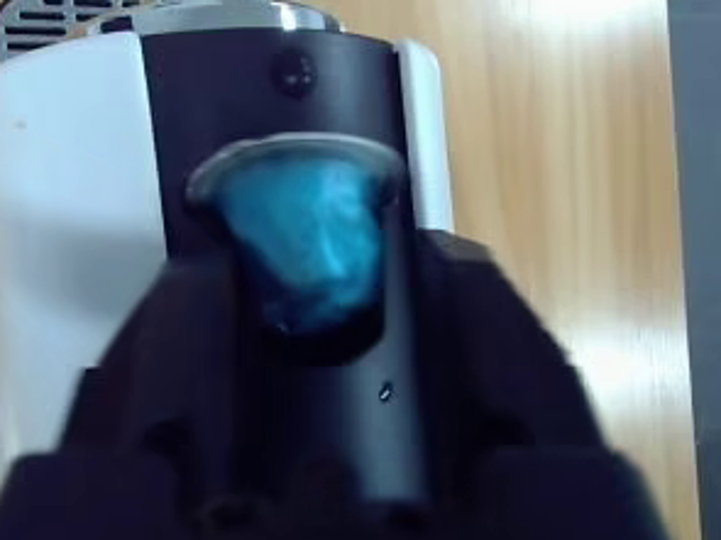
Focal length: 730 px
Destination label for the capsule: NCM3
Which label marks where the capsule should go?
The capsule should go to the place labelled NCM3.
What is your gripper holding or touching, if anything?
A coffee capsule
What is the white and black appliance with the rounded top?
A coffee machine
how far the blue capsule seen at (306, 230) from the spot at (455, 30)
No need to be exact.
Measured point to point, the blue capsule seen at (306, 230) and the spot at (455, 30) are 319 mm apart.
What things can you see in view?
I can see a blue coffee capsule, a white and black coffee machine, a light wooden surface and my dark gripper fingers.
